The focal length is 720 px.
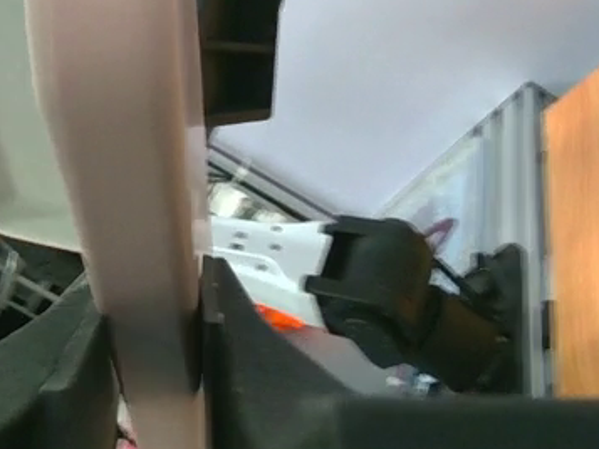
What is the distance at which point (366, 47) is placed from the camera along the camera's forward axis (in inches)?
29.54

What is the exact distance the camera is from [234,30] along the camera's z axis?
8.98 inches

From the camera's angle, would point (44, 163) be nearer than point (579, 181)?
Yes

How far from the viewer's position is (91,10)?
0.07 meters

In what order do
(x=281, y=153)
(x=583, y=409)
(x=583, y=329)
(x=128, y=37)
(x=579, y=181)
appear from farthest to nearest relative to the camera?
(x=281, y=153), (x=579, y=181), (x=583, y=329), (x=128, y=37), (x=583, y=409)

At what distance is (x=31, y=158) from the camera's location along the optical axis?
19.1 centimetres

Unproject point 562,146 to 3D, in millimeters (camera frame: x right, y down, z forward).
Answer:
(217, -67, 638)

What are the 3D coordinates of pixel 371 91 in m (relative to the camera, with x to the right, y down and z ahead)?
(0.075, -0.145, 0.789)

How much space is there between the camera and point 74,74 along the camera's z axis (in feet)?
0.23

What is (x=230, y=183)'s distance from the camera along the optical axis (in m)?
0.89

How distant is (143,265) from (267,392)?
26 mm

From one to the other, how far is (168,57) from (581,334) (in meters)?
0.48

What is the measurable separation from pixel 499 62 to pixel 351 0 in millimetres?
157

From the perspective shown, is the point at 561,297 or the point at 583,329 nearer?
the point at 583,329

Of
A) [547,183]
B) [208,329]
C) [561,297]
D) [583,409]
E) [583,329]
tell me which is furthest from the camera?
[547,183]

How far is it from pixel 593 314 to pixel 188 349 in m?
0.45

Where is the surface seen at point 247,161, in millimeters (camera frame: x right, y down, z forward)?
(-67, -79, 899)

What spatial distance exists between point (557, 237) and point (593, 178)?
0.05m

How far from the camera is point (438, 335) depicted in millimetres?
524

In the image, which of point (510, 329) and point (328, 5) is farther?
point (328, 5)

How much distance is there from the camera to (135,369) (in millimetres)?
112

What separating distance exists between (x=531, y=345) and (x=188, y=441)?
446 mm

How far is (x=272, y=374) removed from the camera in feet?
0.28
